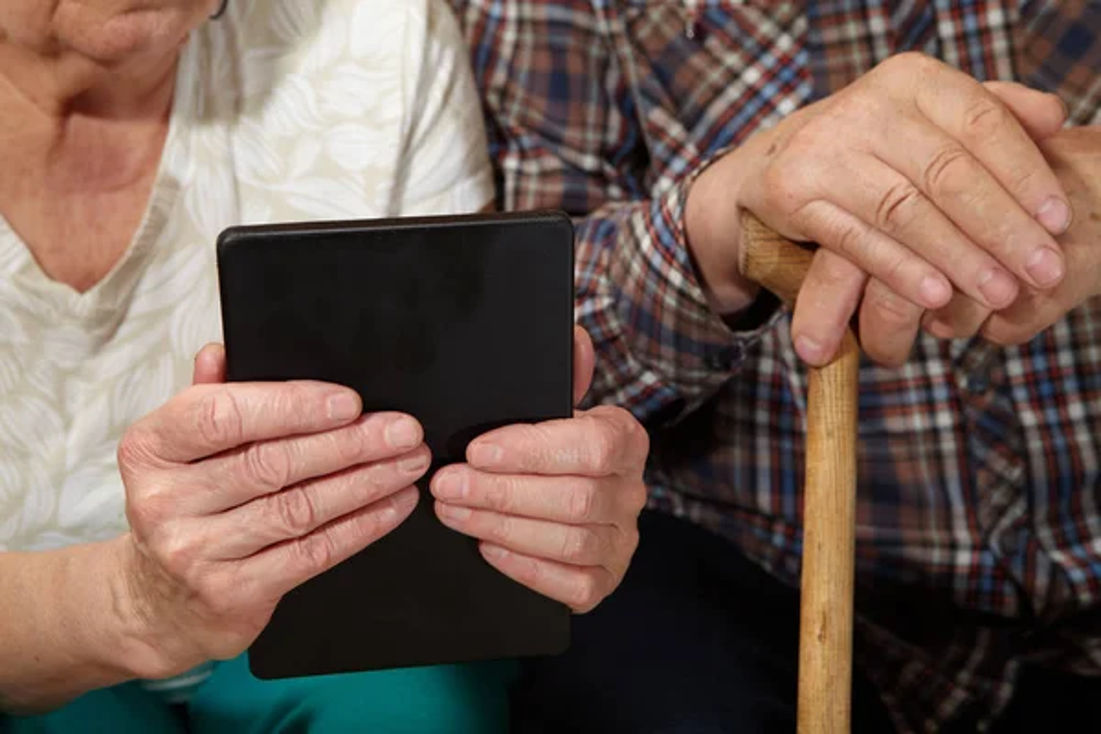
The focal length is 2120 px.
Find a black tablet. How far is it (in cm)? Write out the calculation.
Location: (421, 364)
Endpoints: (406, 221), (413, 665)
Apparent size = sqrt((413 - 406)^2 + (665 - 221)^2) = 444 px
Real size ≈ 19.3 cm
Distance = focal length * real size / apparent size = 2120 * 19.3 / 444 = 92.2 cm
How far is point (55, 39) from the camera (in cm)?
102.6
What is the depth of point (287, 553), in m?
0.918
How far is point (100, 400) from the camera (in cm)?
110.6
